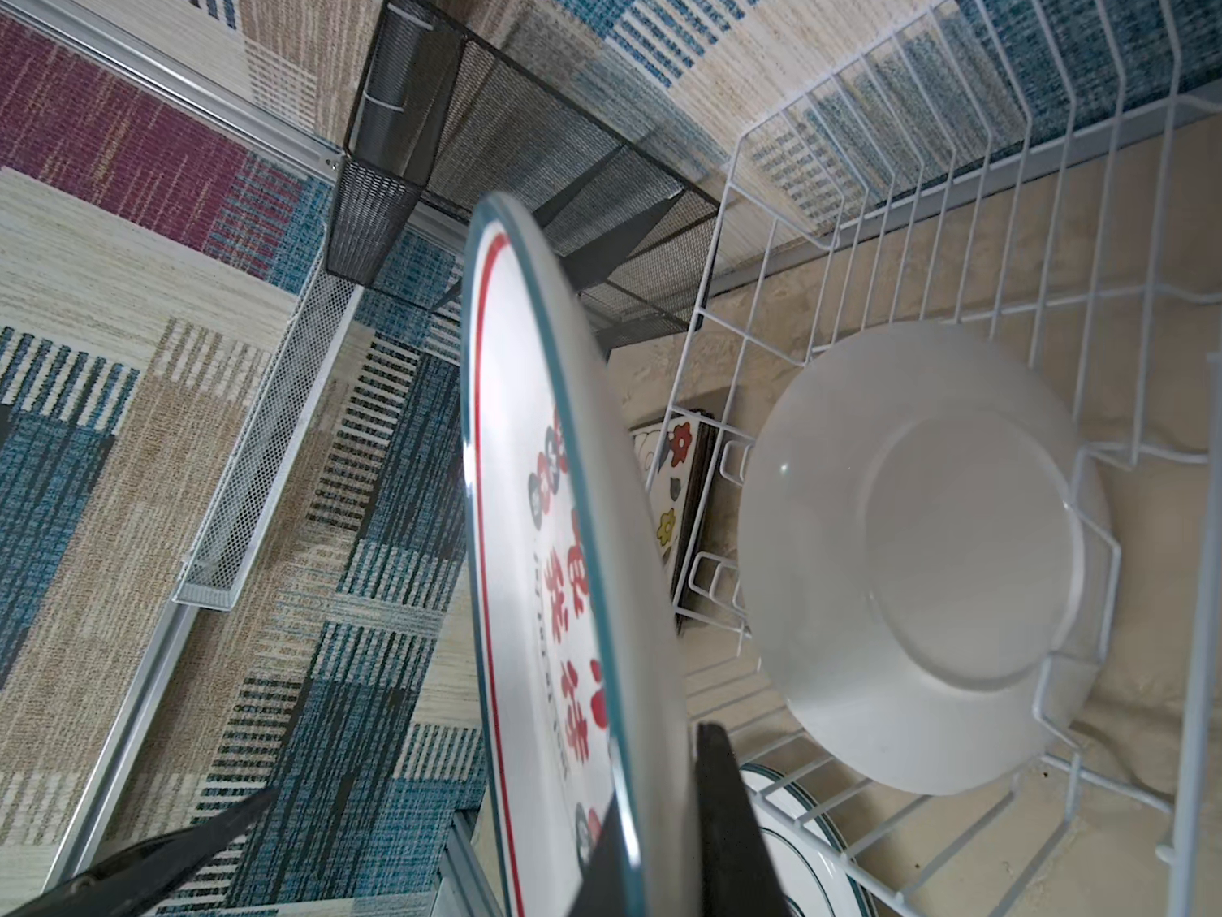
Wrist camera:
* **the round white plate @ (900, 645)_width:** 15 cm
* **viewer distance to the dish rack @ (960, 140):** 41 cm
